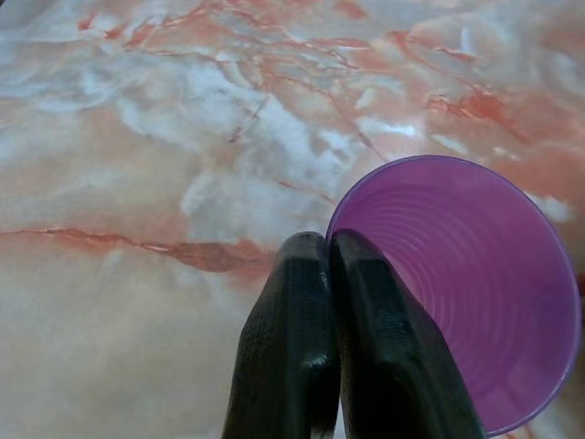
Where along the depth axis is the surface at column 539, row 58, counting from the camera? 28.0 cm.
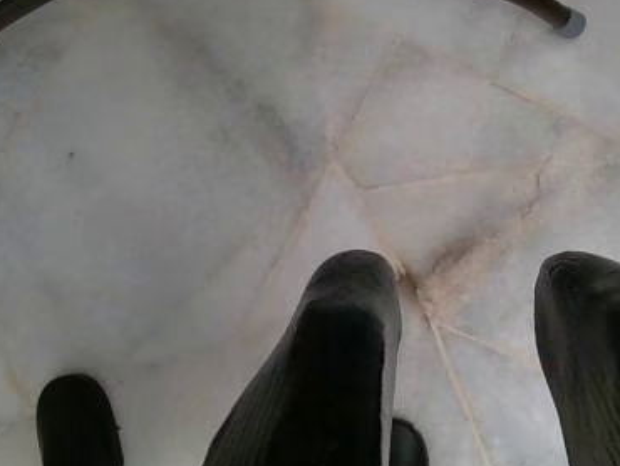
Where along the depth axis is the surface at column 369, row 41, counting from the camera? 69.5 cm.
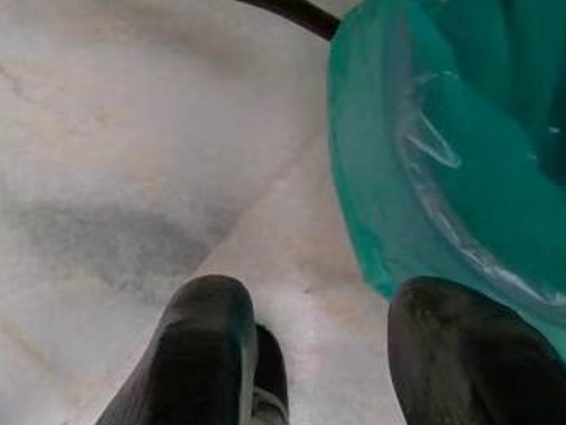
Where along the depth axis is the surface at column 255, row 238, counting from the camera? 62.0 cm.
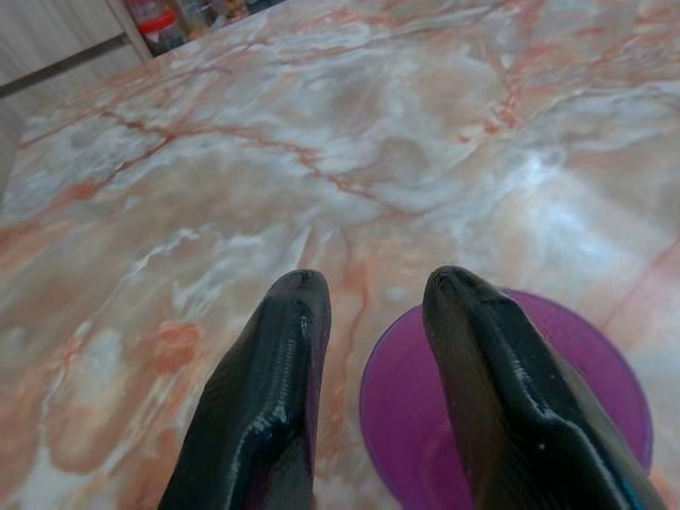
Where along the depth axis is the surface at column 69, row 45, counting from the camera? 89.4 cm.
